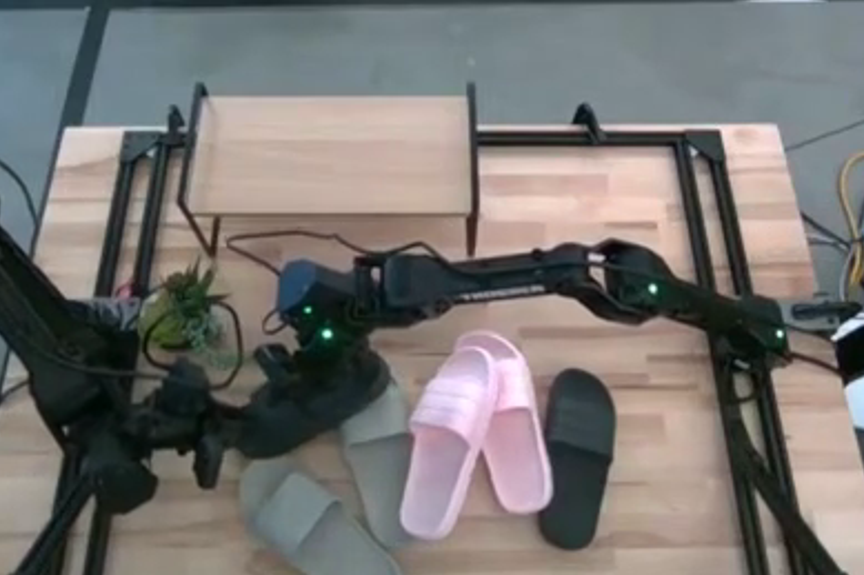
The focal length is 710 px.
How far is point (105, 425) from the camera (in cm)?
76.7
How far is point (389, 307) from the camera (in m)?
0.775
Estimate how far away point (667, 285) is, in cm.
79.1
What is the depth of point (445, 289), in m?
0.769
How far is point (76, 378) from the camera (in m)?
0.757
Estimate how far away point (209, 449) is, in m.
0.792
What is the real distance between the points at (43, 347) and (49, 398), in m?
0.055
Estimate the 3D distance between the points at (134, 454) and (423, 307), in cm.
34.5
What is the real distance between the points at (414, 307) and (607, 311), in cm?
20.7
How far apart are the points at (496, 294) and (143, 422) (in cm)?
43.2
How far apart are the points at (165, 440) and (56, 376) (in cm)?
15.0
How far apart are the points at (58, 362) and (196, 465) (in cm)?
18.9
